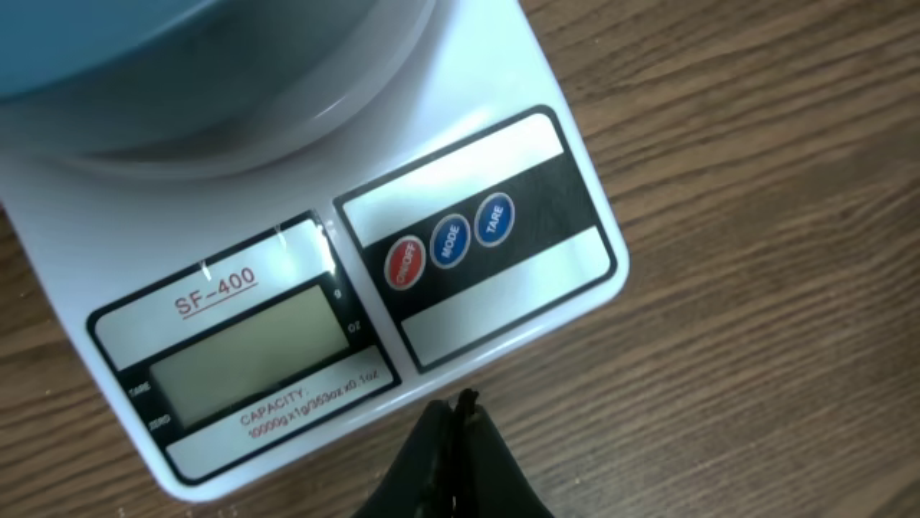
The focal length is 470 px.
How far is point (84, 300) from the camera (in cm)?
12.3
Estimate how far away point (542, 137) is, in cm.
13.5
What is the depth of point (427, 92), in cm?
13.1
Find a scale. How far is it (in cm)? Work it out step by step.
Location: (279, 295)
Edge pixels: (74, 345), (568, 109)
Span in pixels = sqrt((568 - 74)^2 + (345 - 109)^2) = 547 px
Actual span: about 15.0 cm
Distance = focal length * actual span / span in pixels = 470 * 15.0 / 547 = 12.9 cm
